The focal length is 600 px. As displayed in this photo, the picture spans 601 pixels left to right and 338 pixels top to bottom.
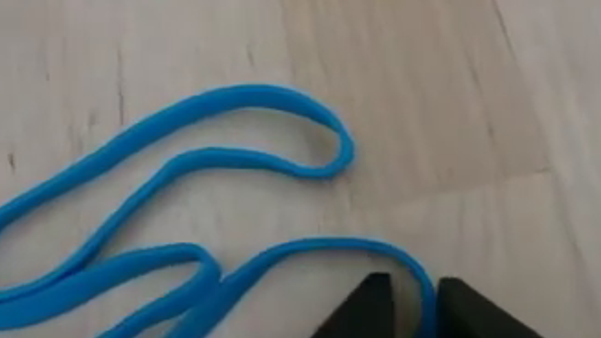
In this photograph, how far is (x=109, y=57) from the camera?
0.364 ft

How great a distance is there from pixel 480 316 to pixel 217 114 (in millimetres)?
55

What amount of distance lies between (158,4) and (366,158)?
49mm

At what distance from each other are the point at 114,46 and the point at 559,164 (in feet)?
0.267

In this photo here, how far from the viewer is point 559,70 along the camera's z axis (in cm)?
10.4

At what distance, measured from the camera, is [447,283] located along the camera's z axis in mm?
95

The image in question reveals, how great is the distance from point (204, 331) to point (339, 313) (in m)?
0.022

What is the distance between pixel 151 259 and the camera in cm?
9.7

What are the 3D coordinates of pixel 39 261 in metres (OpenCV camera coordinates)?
(-0.042, 0.015, 0.099)

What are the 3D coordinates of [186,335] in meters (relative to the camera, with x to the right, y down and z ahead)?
(-0.018, 0.026, 0.094)

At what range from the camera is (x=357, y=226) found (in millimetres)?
97

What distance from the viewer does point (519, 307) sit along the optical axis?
0.092 meters

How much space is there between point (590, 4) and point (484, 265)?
0.055 metres

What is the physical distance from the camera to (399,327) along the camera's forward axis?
3.66 inches

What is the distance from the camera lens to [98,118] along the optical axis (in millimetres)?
106

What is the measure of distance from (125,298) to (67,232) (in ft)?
0.049

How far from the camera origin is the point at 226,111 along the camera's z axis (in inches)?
4.13

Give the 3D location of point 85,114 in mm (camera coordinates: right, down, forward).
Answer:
(-37, -9, 107)
